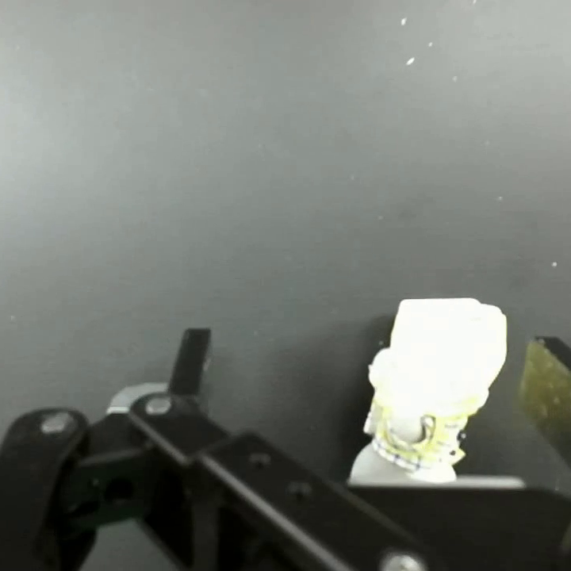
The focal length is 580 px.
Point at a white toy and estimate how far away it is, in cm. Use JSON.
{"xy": [433, 373], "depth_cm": 18.5}
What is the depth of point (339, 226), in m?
0.20
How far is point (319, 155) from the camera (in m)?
0.20
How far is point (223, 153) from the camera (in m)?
0.20
